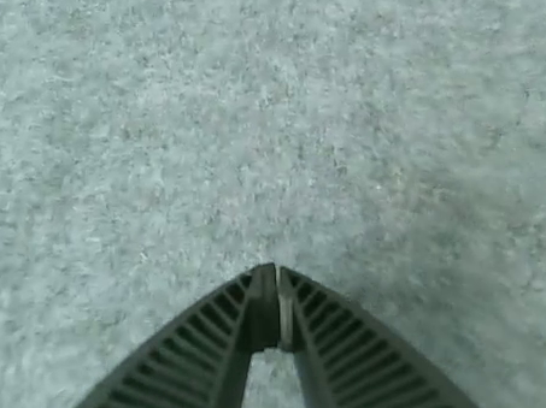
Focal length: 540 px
The surface at (58, 63) and the surface at (160, 299) are 12.1 cm apart.
The surface at (303, 128) and the surface at (157, 11) are 9.5 cm apart.
In camera coordinates, the surface at (157, 11) has a depth of 26.2 cm.
